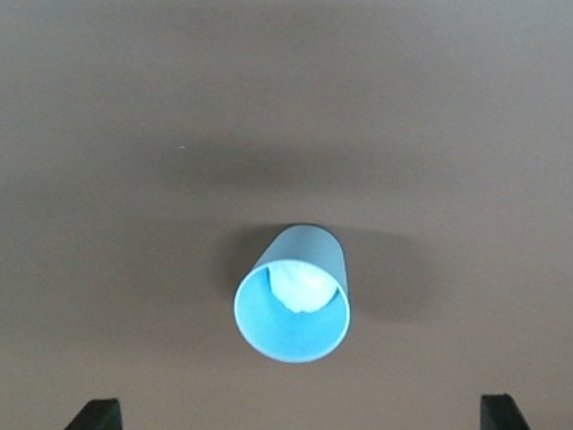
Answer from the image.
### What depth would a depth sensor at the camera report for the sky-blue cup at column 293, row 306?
0.454 m.

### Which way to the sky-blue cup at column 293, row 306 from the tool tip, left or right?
Left.

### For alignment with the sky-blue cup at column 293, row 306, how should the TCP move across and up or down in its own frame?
0.024 m left and 0.066 m down.

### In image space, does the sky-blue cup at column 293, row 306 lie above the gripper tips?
Yes.

